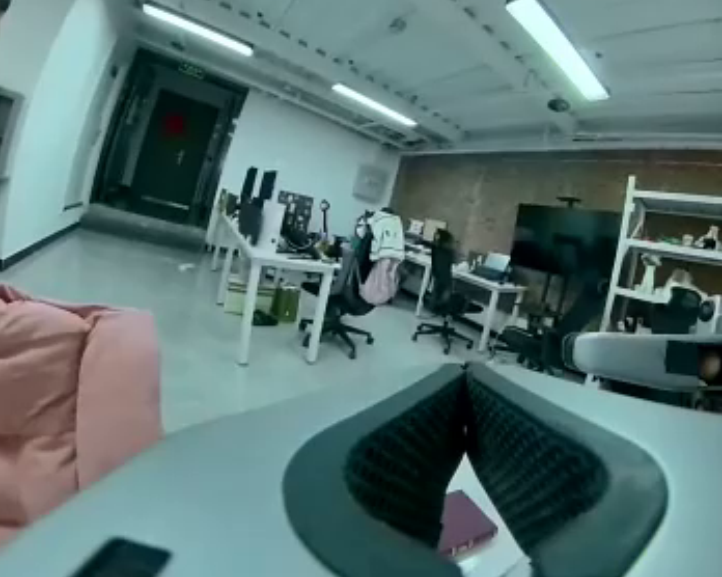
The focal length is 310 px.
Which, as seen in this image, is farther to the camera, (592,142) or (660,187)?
(592,142)

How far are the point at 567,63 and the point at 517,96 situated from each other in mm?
1446

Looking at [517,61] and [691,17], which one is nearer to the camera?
[691,17]

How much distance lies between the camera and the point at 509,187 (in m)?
3.881

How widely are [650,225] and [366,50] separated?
372.5 cm

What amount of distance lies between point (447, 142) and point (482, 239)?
2100mm

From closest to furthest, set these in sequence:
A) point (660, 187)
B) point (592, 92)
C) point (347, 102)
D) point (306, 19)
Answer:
point (592, 92), point (660, 187), point (306, 19), point (347, 102)

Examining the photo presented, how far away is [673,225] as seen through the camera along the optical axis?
80.00 inches

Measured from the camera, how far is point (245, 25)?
9.544ft

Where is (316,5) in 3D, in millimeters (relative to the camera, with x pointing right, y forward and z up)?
(-627, 2349, 2621)

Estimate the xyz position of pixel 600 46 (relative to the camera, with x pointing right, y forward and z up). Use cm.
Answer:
(183.1, 152.3, 190.1)

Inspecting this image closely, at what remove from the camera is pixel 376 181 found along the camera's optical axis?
5930 millimetres

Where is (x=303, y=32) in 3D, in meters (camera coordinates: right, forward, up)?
(-0.841, 2.927, 2.793)

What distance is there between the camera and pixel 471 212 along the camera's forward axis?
14.581ft

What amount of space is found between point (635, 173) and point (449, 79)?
2495 millimetres

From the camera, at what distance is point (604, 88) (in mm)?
1578

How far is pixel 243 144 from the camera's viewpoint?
4799 mm

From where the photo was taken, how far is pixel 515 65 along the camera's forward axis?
7.149 feet

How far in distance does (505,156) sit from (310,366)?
378.3 cm

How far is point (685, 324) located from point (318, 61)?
4.636m

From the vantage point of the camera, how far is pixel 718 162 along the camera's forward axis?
1582mm

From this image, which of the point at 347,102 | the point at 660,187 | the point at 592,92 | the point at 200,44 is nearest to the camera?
the point at 592,92

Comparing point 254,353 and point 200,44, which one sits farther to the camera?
point 200,44
